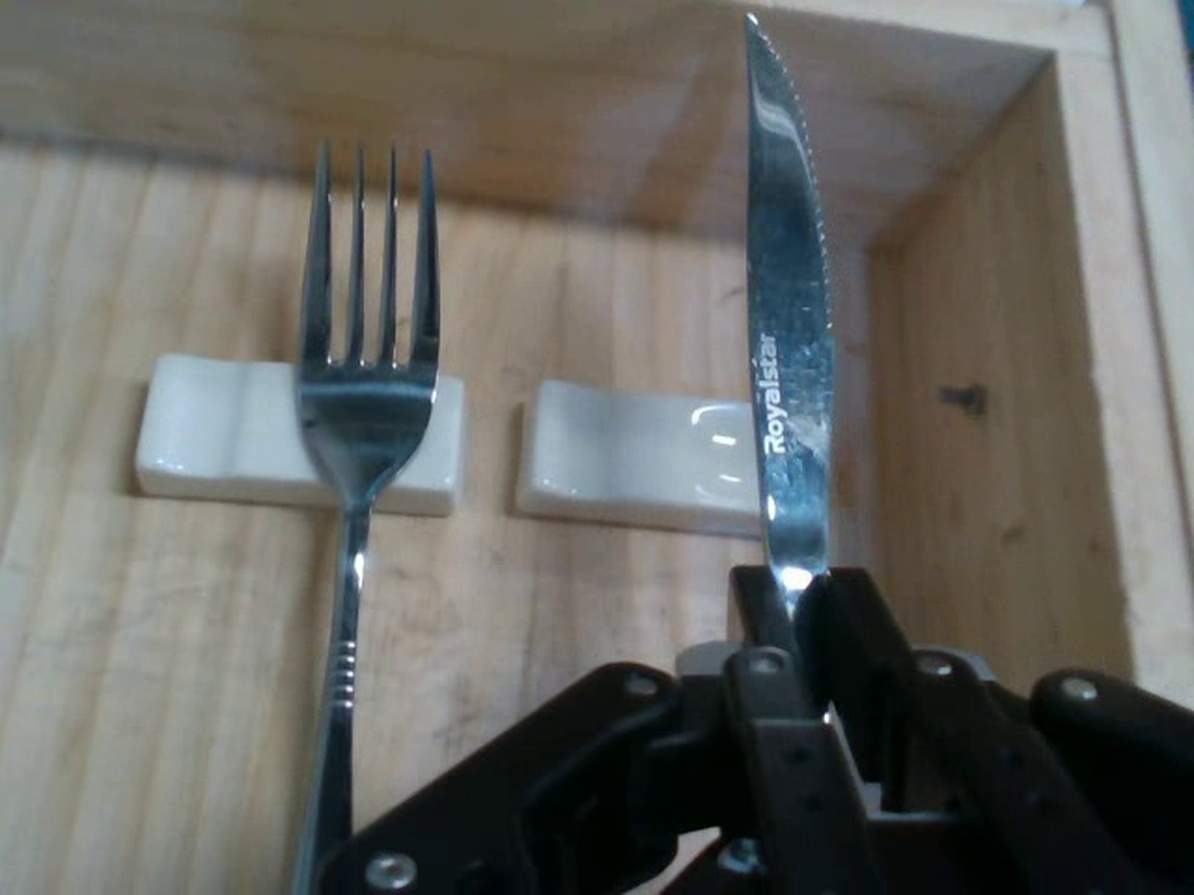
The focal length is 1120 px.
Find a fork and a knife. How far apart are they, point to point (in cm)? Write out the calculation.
Fork: at (362, 429), depth ≈ 26.1 cm
Knife: at (788, 353), depth ≈ 19.0 cm
Difference in the image plane ≈ 8.7 cm
Depth difference = 26.1 − 19.0 = 7.1 cm
Straight-line distance = √(difference in the image plane² + depth difference²) = √(8.7² + 7.1²) = 11.2 cm
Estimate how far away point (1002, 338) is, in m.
0.259
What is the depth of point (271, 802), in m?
0.249
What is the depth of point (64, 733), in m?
0.248
